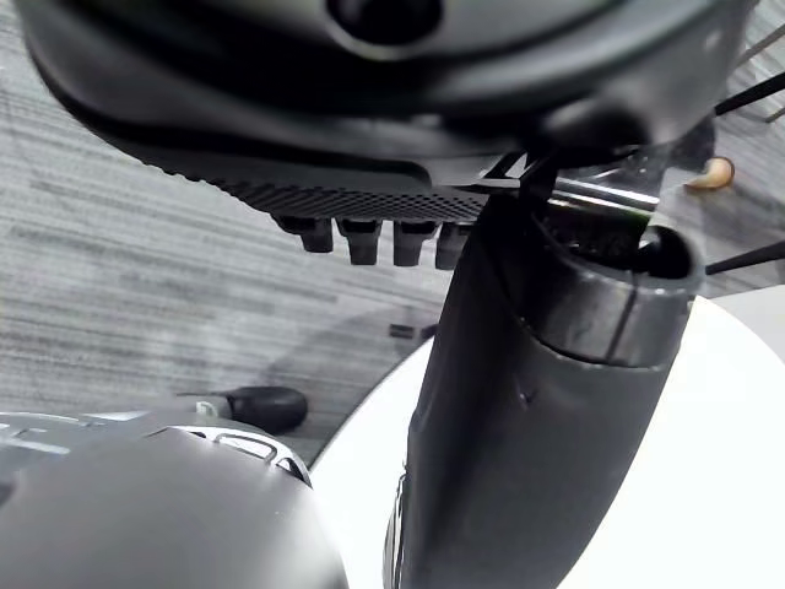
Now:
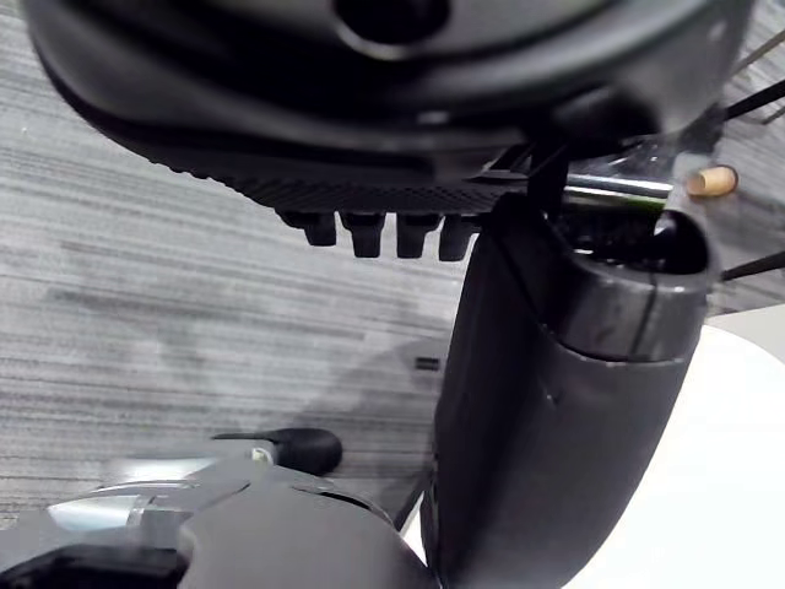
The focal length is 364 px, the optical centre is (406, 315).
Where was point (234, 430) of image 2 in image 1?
[195, 381]
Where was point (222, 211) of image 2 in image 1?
hidden
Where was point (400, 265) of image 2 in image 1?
hidden
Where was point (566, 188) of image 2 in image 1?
moved
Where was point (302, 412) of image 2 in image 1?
[266, 370]
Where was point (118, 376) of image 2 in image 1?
[78, 318]
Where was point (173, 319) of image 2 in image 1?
[138, 265]
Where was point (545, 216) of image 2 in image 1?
on the gripper
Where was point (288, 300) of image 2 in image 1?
[260, 255]
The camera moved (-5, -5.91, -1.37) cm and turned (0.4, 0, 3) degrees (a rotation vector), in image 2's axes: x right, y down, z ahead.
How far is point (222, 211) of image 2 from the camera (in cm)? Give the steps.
In image 1: hidden, so can't triangulate
Estimated depth ≈ 63.6 cm
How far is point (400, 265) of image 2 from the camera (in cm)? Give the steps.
In image 1: hidden, so can't triangulate
Estimated depth ≈ 73.1 cm
